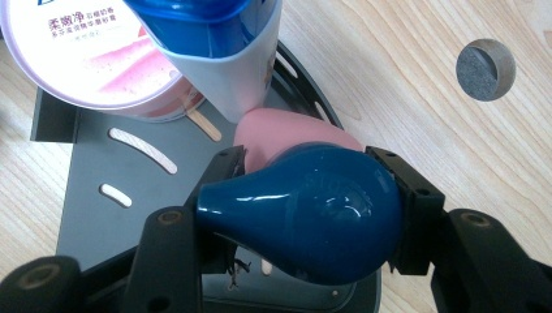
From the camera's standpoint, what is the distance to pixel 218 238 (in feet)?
0.257

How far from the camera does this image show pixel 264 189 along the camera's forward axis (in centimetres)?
7.5

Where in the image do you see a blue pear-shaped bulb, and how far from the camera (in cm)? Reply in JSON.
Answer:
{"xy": [306, 211], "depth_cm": 7.3}

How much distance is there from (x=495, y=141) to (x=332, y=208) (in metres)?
0.225

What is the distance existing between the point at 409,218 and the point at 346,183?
0.020 m

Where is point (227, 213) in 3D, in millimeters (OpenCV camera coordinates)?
(-13, 15, 74)

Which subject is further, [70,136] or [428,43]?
[428,43]

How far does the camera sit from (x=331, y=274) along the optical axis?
7.5 cm

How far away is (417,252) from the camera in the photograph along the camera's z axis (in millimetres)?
79

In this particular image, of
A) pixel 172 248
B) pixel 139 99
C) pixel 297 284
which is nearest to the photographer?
pixel 172 248

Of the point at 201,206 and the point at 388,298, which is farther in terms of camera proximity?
the point at 388,298

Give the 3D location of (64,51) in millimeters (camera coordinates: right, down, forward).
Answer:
(-101, -50, 135)

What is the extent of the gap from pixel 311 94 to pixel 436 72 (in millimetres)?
111

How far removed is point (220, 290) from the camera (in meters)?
0.210

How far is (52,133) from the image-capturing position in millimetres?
179

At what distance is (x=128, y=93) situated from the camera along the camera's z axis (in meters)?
0.137

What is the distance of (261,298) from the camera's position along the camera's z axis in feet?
0.694

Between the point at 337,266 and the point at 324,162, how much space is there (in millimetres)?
28
